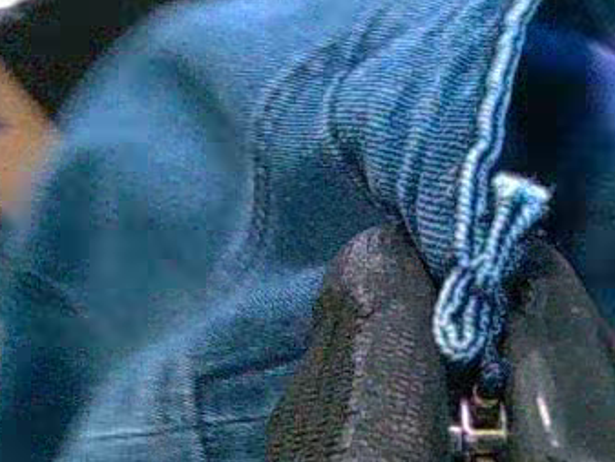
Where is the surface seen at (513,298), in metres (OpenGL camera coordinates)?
(0.021, -0.007, -0.072)

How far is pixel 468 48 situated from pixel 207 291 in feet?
0.270

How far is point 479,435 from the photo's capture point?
6.8cm

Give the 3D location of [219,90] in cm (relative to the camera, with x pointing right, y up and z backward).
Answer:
(-1.7, 2.7, -14.6)

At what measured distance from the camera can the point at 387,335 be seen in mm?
68

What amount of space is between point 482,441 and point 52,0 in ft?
3.009

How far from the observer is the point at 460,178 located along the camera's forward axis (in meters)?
0.076

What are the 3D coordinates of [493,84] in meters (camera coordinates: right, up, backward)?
(0.020, 0.016, -0.079)

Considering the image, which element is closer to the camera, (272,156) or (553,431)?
(553,431)

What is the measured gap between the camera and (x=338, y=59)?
11.6 centimetres

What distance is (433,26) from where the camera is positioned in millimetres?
95

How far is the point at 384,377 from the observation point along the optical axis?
64mm

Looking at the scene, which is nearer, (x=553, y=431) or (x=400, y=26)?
(x=553, y=431)

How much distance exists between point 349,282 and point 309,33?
0.221 feet

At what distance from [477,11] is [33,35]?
86.8 centimetres

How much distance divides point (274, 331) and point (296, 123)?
3.4 centimetres

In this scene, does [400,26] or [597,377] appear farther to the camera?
[400,26]

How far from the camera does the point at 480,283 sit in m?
0.071

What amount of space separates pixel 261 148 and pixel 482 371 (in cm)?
6.9

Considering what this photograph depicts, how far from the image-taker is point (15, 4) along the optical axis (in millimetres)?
854

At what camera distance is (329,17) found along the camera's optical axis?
0.127 metres

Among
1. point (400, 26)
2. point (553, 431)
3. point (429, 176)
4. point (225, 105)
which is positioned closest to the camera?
point (553, 431)

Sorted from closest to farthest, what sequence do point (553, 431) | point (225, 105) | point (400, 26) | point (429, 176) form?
point (553, 431), point (429, 176), point (400, 26), point (225, 105)
